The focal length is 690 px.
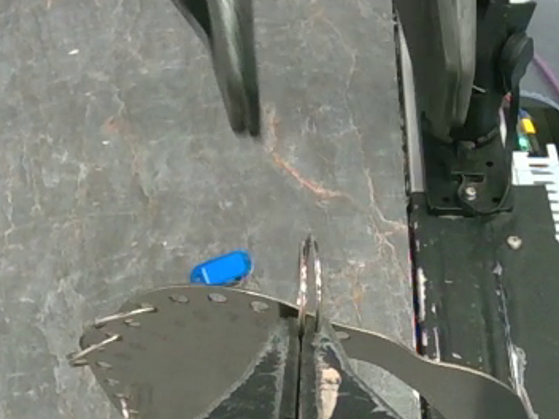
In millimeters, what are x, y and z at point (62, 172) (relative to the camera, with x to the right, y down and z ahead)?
(-187, -32, 605)

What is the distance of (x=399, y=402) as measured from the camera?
45.0cm

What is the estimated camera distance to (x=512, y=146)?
1.905 feet

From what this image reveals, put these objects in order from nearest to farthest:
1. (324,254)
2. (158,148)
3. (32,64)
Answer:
1. (324,254)
2. (158,148)
3. (32,64)

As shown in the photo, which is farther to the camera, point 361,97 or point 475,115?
point 361,97

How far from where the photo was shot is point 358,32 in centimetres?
71.5

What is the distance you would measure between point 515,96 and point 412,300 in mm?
194

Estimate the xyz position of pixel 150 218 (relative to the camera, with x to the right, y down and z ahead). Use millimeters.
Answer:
(-105, 8, 566)

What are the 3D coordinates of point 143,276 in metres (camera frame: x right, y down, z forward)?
(-0.103, 0.052, 0.528)

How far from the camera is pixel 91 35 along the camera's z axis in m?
0.731

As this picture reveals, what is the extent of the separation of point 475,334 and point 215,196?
0.238m

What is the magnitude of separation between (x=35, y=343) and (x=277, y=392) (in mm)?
439

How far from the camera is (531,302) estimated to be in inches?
19.31

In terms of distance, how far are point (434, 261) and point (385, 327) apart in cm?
7.1

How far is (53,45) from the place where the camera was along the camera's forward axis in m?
0.726

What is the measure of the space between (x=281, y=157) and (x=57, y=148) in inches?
7.90

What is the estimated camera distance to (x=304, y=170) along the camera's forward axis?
1.938 feet

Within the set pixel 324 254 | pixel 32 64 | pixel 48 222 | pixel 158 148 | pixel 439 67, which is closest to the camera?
pixel 439 67

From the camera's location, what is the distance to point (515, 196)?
1.827 ft

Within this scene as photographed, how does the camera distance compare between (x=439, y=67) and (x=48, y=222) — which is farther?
(x=48, y=222)

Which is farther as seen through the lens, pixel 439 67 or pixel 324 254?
pixel 324 254

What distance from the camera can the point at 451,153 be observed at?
56.6 cm

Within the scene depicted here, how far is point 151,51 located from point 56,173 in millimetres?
178
